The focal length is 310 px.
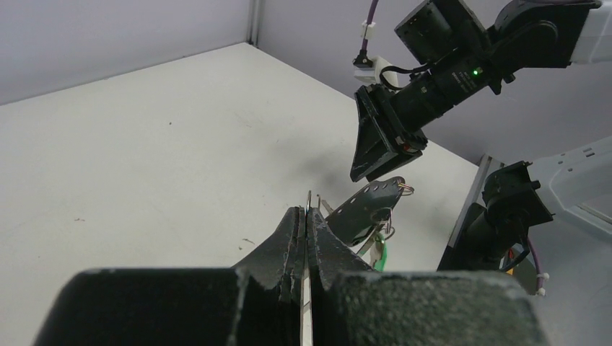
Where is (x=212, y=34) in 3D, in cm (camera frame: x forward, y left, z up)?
(80.1, 25.1, 36.4)

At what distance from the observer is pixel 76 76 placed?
0.585m

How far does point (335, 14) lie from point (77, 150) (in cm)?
62.3

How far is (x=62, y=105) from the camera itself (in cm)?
52.6

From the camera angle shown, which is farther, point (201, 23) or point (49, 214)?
point (201, 23)

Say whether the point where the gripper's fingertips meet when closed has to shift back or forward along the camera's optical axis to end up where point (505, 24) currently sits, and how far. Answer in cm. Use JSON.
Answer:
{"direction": "forward", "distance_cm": 15.2}

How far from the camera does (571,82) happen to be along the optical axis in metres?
0.583

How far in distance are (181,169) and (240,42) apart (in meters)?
0.558

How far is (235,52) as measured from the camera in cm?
81.0

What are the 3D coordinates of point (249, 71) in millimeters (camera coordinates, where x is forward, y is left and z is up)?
(756, 147, 255)

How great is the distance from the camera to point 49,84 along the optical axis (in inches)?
21.84

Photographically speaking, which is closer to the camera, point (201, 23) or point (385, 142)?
point (385, 142)

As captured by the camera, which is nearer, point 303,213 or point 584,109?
point 303,213

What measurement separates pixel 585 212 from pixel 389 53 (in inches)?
21.03

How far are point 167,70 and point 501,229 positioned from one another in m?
0.700

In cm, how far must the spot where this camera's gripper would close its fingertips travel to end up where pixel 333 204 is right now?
35.3

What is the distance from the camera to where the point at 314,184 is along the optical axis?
0.521 m

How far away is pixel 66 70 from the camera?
0.566 m

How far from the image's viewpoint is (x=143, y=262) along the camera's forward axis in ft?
1.189

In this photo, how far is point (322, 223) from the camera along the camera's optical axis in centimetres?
12.0

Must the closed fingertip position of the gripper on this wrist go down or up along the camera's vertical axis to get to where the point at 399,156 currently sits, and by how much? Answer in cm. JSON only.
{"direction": "up", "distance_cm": 4.4}

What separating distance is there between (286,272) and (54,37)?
2.219 ft

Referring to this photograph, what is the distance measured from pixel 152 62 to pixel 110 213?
1.442 feet

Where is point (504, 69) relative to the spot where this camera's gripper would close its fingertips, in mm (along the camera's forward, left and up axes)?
(173, -204, 130)

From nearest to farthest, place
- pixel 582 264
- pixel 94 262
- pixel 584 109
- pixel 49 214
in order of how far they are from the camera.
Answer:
pixel 94 262 < pixel 49 214 < pixel 582 264 < pixel 584 109

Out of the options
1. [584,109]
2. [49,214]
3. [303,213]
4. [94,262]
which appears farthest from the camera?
[584,109]

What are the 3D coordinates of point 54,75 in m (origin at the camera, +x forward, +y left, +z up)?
(0.555, 0.459, 0.182)
